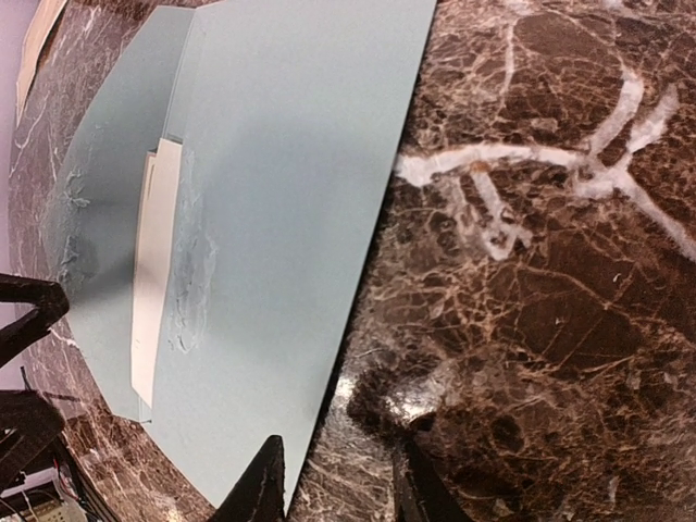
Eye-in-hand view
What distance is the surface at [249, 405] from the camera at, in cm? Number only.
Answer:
12.4
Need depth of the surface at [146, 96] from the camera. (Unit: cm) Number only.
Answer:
13.0
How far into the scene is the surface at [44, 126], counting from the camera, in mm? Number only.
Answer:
276
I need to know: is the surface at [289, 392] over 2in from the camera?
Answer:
Yes.
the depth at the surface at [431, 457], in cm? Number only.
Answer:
9.0
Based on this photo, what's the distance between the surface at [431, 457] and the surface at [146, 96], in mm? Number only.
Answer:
165
